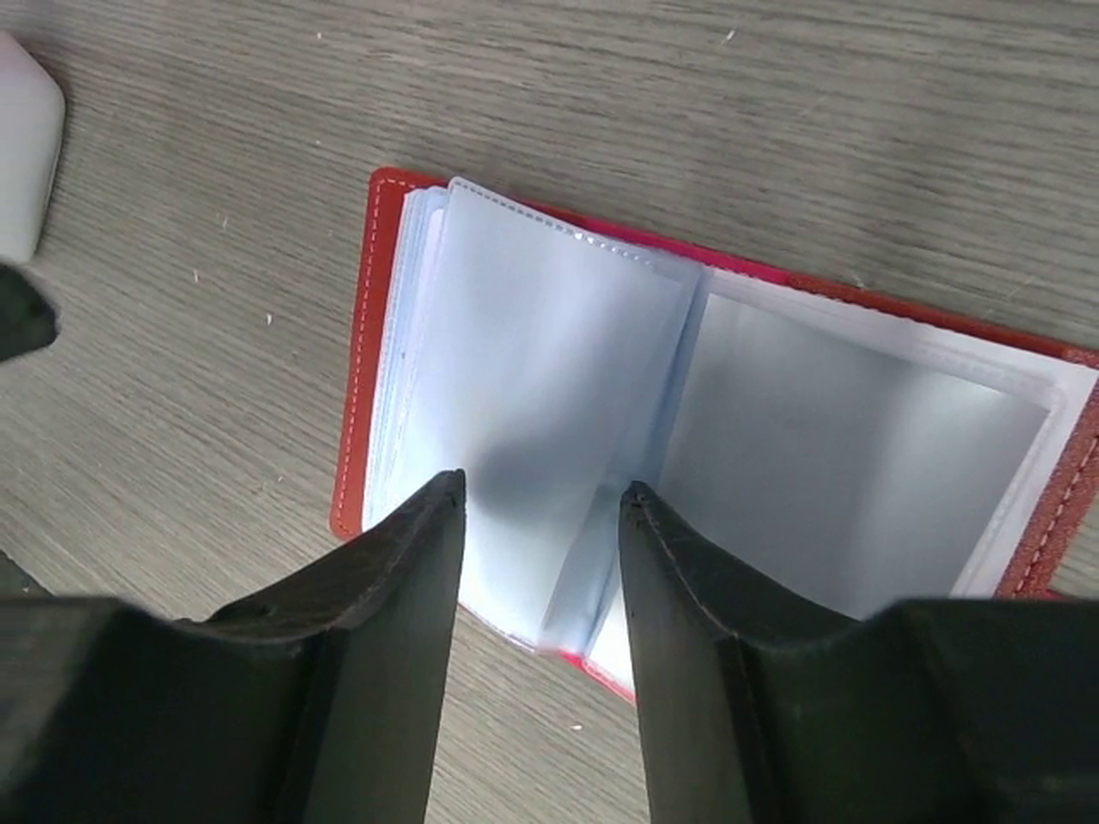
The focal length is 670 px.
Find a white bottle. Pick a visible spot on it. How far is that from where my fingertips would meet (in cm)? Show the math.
Where the fingertips would meet: at (539, 492), depth ≈ 14.9 cm
White bottle: at (31, 102), depth ≈ 21.6 cm
Ahead = object depth - fingertip depth = 21.6 - 14.9 = 6.7 cm
Right of the fingertips ≈ -16.6 cm
Down from the fingertips ≈ -11.9 cm
Total distance = √(ahead² + right² + down²) = √(6.7² + (-16.6)² + (-11.9)²) = 21.5 cm
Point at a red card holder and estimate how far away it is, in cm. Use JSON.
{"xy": [1067, 498], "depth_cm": 11.3}
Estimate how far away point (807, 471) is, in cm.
13.2
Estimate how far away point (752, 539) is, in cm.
13.7
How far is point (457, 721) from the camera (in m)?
0.193
